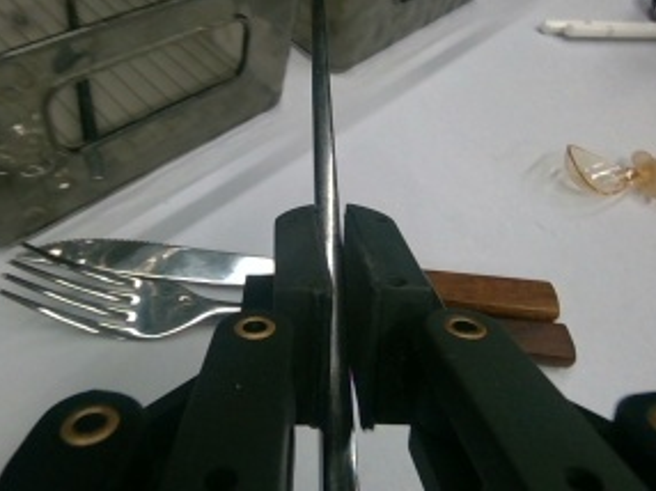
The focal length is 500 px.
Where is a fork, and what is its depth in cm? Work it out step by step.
Pixel: (113, 306)
Endpoints: (3, 274), (193, 324)
Span in pixels = √((193 − 3)² + (324 − 274)²) = 196 px
Physical span ≈ 7.2 cm
Distance = focal length × physical span ÷ span in pixels = 500 × 7.2 ÷ 196 = 18.4 cm
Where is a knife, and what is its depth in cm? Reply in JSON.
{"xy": [501, 297], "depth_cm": 18.9}
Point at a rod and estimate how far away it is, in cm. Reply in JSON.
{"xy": [340, 402], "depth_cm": 8.1}
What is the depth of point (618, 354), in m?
0.195
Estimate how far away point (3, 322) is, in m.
0.171
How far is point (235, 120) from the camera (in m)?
0.235
